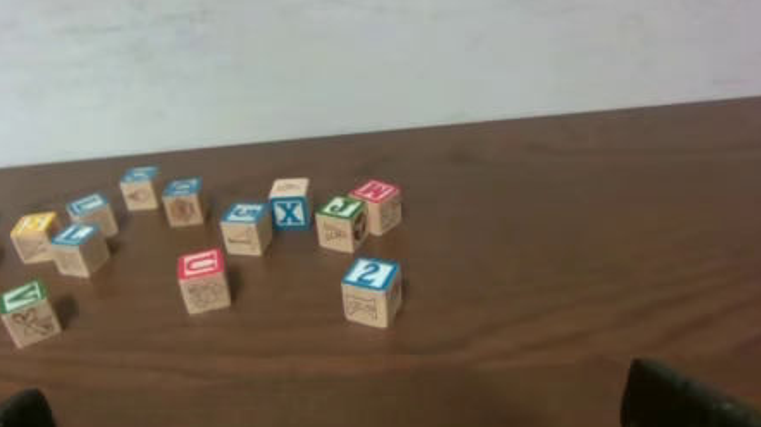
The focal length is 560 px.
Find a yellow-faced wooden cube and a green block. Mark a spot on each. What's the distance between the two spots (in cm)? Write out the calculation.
Yellow-faced wooden cube: at (38, 226), depth ≈ 45.7 cm
Green block: at (30, 293), depth ≈ 37.6 cm
Gap across the image ≈ 5.7 cm
Depth gap = 45.7 − 37.6 = 8.1 cm
Distance = √(gap across the image² + depth gap²) = √(5.7² + 8.1²) = 9.9 cm
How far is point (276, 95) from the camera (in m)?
0.60
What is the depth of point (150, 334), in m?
0.37
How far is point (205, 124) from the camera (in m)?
0.62
